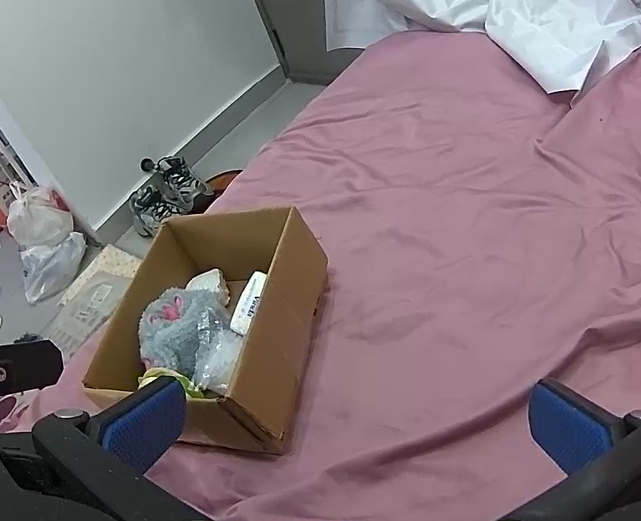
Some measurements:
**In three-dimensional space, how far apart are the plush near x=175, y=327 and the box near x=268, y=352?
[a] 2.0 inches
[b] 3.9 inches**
[b]

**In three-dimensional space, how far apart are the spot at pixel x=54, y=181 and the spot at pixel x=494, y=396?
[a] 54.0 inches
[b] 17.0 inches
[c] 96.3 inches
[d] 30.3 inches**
[a]

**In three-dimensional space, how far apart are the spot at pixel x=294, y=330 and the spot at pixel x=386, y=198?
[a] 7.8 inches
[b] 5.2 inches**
[a]

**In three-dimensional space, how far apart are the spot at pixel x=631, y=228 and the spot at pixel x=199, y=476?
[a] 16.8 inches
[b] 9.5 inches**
[a]

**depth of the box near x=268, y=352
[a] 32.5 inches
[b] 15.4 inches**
[b]

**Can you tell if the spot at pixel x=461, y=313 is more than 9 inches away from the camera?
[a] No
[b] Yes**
[b]

